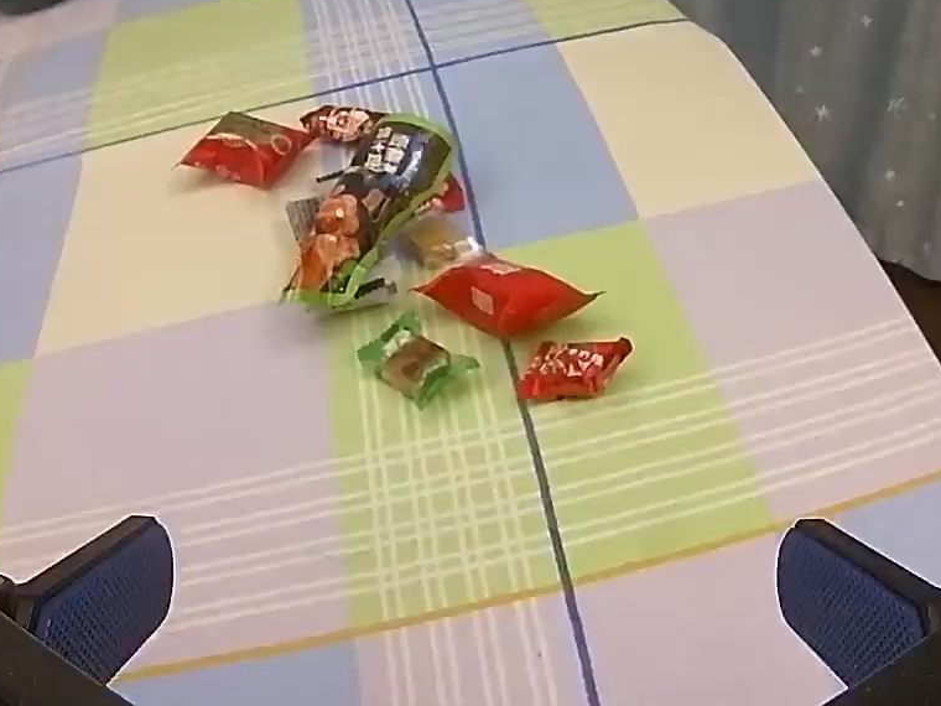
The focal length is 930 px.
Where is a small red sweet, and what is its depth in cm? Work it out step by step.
Location: (563, 367)
Endpoints: (522, 371), (616, 368)
Span in pixels = √((616 - 522)² + (371 - 368)²) = 94 px
True span ≈ 3.7 cm
Distance = focal length · true span / span in pixels = 930 · 3.7 / 94 = 36.6 cm
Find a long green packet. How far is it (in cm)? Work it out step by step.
Location: (405, 155)
Endpoints: (329, 190), (392, 234)
Span in pixels = √((392 - 329)² + (234 - 190)²) = 77 px
True span ≈ 3.4 cm
Distance = focal length · true span / span in pixels = 930 · 3.4 / 77 = 41.1 cm
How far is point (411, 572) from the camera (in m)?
0.315
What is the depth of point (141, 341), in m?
0.413
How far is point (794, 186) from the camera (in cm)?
44.1
